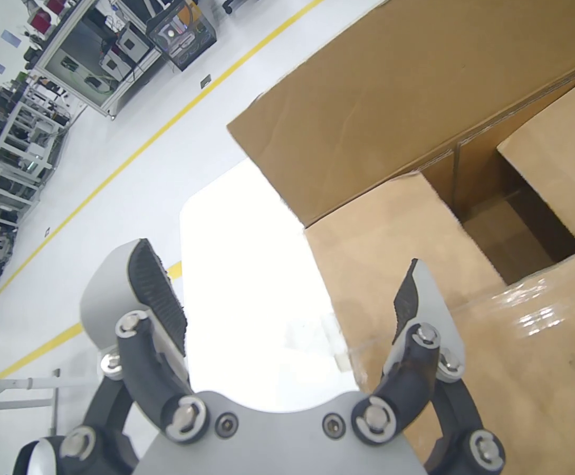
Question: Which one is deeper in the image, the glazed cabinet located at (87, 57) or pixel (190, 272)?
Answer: the glazed cabinet located at (87, 57)

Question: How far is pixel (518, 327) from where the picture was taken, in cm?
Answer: roughly 15.1 cm

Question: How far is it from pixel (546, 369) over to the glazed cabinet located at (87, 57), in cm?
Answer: roughly 389.4 cm

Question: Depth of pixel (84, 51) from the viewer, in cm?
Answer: roughly 252.2 cm

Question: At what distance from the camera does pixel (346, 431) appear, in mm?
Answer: roughly 55 mm

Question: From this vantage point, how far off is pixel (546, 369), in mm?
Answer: roughly 137 mm

